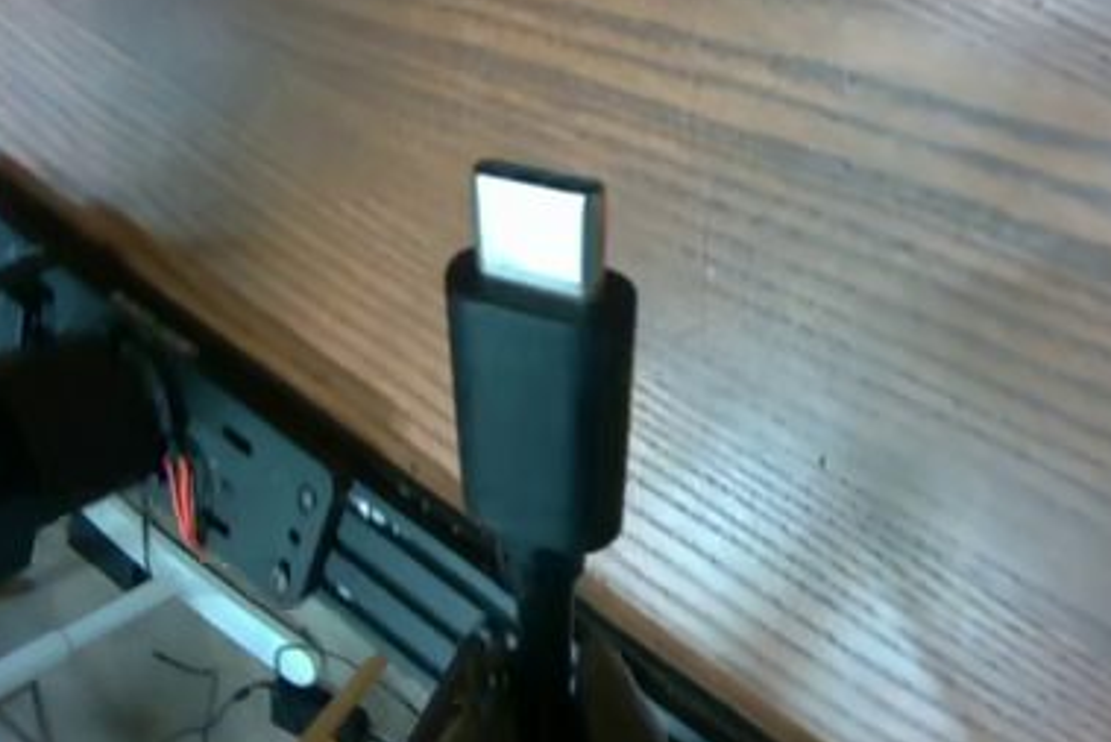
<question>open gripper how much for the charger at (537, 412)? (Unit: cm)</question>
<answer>1.5cm</answer>
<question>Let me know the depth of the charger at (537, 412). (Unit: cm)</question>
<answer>8.0cm</answer>
